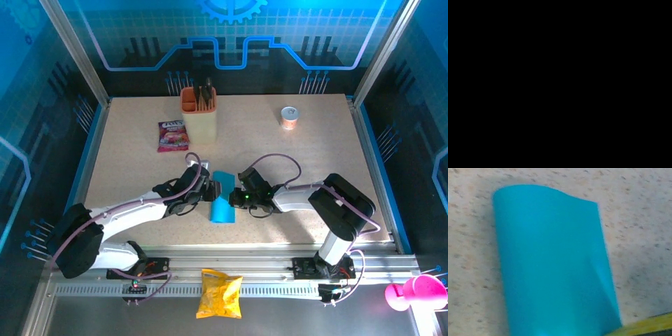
What depth would a depth sensor at the camera report for the point at column 660, row 304?
8.3 inches
Please report the distance between the lens and the paper at column 553, row 277.
7.0 inches
Of the two, the point at column 633, row 212 and the point at column 464, row 293, which one is farther back?
the point at column 633, row 212
Where along the depth axis is the point at column 643, row 224, counting from the camera?
8.8 inches
Would you say the point at column 585, row 209 sits under 10 inches away from the camera? (Y/N)
Y
What is the Euclidean distance between the point at column 633, row 212 and the paper at column 553, row 277?
3.8 inches
Let me know the depth of the point at column 650, row 202.
9.1 inches
Work out how far the point at column 643, row 224 is from the point at column 660, row 304.
2.7 inches
